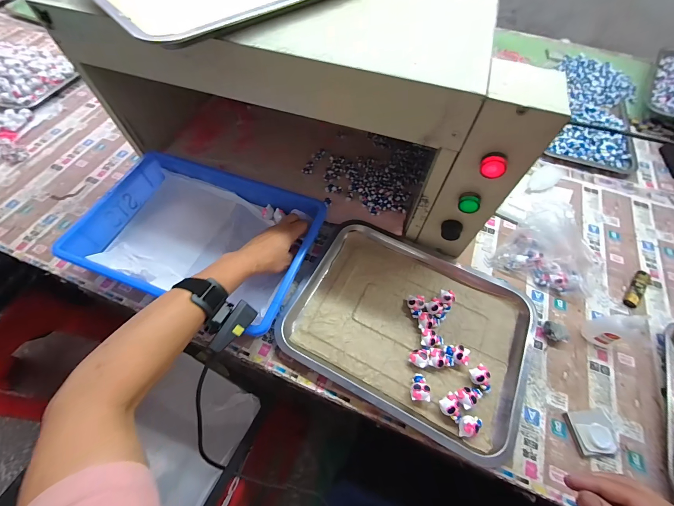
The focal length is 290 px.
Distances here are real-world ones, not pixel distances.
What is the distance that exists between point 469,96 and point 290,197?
1.051 ft

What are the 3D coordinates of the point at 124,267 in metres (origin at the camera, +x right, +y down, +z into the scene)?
(-0.355, 0.024, 0.480)

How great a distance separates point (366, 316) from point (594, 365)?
1.125 feet

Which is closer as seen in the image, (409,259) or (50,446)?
(50,446)

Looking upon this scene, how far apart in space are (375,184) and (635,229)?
49.5cm

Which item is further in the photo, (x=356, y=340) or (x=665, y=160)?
(x=665, y=160)

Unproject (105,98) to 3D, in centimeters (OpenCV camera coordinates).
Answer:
(-38.9, -26.1, 48.5)

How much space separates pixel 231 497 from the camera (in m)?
0.541

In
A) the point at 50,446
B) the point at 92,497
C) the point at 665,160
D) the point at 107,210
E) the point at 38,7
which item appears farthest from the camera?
the point at 665,160

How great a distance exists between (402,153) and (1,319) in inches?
41.29

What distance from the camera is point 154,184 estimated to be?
1.865 feet

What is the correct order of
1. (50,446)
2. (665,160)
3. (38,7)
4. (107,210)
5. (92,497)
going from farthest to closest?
(665,160), (107,210), (38,7), (50,446), (92,497)

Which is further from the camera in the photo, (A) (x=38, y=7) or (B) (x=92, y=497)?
(A) (x=38, y=7)

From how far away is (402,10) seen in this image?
38.9cm

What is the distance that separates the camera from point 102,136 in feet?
2.138

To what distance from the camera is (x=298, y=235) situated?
0.461m

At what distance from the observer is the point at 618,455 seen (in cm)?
36.9

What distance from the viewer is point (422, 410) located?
392mm

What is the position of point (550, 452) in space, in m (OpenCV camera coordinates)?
(0.276, 0.257, 0.371)

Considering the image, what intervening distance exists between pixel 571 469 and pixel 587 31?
1.847 metres

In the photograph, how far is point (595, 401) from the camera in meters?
0.402

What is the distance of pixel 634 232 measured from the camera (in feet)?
1.770

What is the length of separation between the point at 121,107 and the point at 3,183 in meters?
0.341
